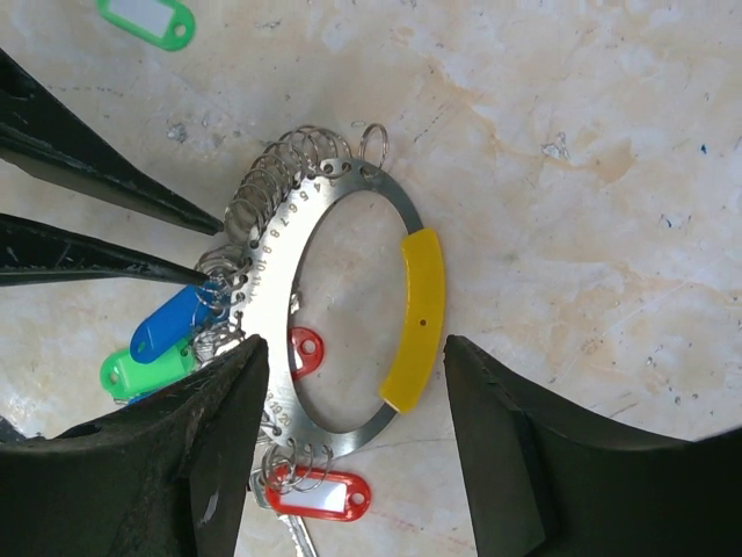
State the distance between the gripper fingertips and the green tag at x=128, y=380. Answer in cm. 12.9 centimeters
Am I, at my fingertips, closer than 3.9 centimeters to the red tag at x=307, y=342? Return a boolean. false
